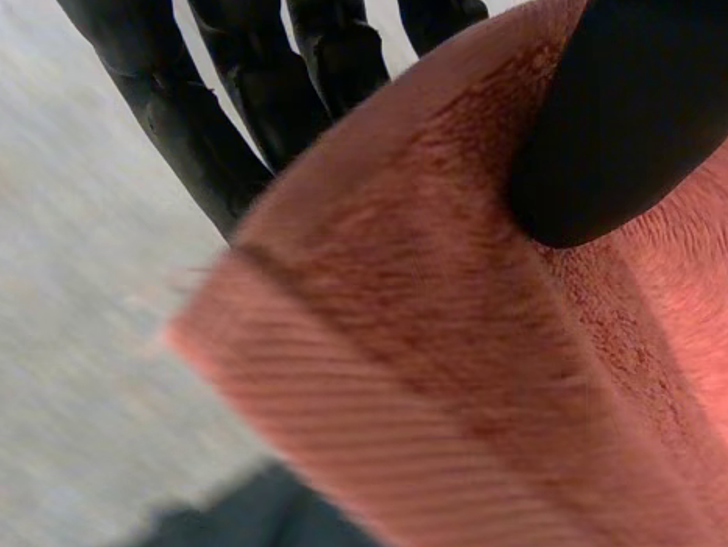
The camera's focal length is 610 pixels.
Estimate the distance between the camera and point (25, 455). About 626mm.
how far point (25, 455) from point (97, 533) About 114mm.
Distance from point (95, 265) to point (102, 519)? About 270mm.
